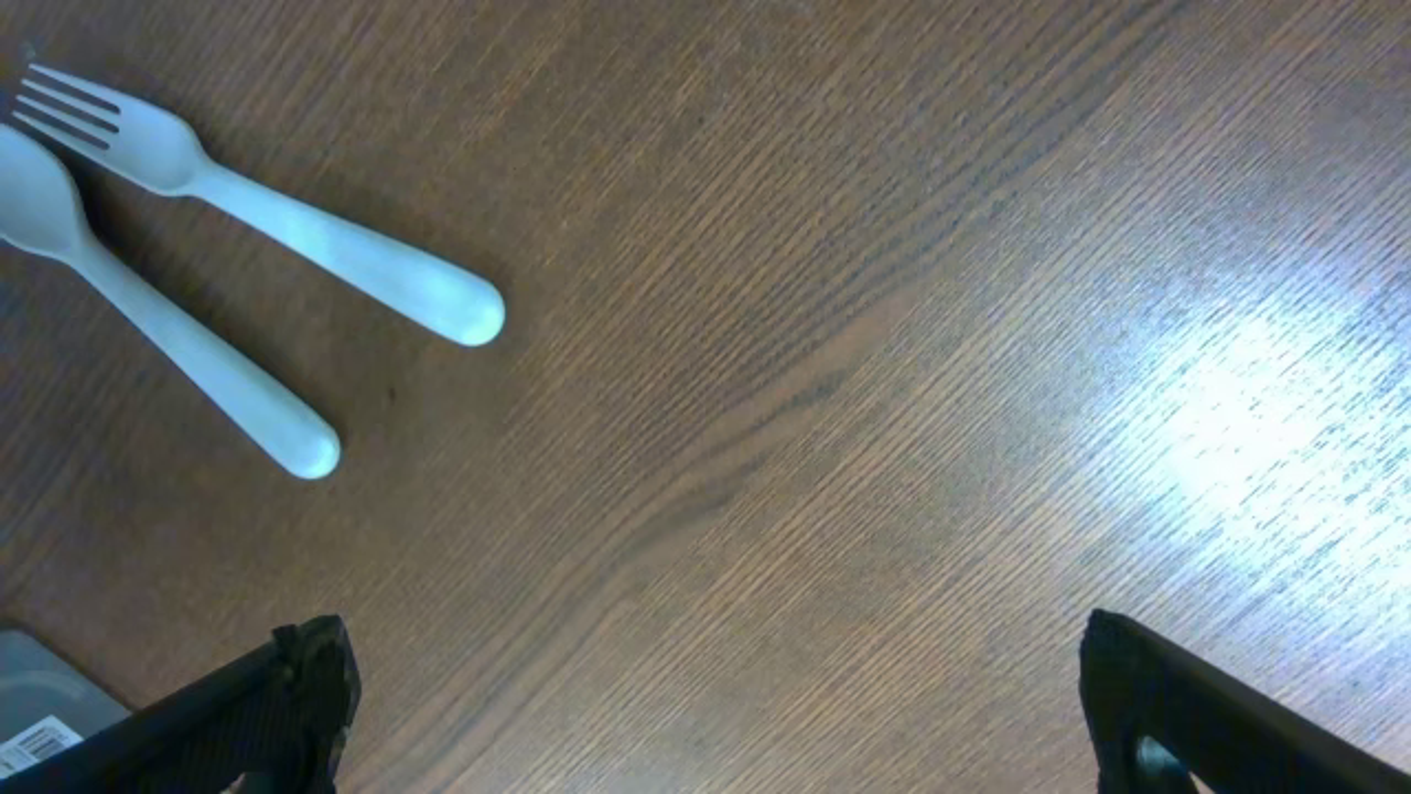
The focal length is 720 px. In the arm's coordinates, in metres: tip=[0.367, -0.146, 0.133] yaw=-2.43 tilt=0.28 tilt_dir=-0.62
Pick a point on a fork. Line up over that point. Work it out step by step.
Fork: at (144, 144)
Going straight down, the gripper lands at: (730, 435)
Offset right in the picture ≈ -0.185 m
Offset up in the picture ≈ 0.092 m
Picture right, in the arm's axes = (cos(yaw), sin(yaw)) = (cos(-2.43), sin(-2.43)) = (-0.757, -0.653)
Picture up, in the arm's axes = (-sin(yaw), cos(yaw)) = (0.653, -0.757)
Move = offset right * picture right + offset up * picture up = -0.185 * (-0.757, -0.653) + 0.092 * (0.653, -0.757) = (0.200, 0.051) m
Target = tip + move = (0.367, -0.146) + (0.200, 0.051) = (0.567, -0.095) m
Length of the move = sqrt(0.200^2 + 0.051^2) = 0.206 m
Lined up before moving (within 0.02 m)? 0.206 >= 0.02, so no
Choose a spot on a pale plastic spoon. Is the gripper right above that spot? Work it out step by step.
Pale plastic spoon: at (40, 208)
Going straight down, the gripper lands at: (730, 435)
Offset right in the picture ≈ -0.222 m
Offset up in the picture ≈ 0.072 m
Picture right, in the arm's axes = (cos(yaw), sin(yaw)) = (cos(-2.43), sin(-2.43)) = (-0.757, -0.653)
Picture up, in the arm's axes = (-sin(yaw), cos(yaw)) = (0.653, -0.757)
Move = offset right * picture right + offset up * picture up = -0.222 * (-0.757, -0.653) + 0.072 * (0.653, -0.757) = (0.215, 0.090) m
Target = tip + move = (0.367, -0.146) + (0.215, 0.090) = (0.582, -0.056) m
Length of the move = sqrt(0.215^2 + 0.090^2) = 0.233 m
Lined up (within 0.02 m)? 0.233 >= 0.02, so no
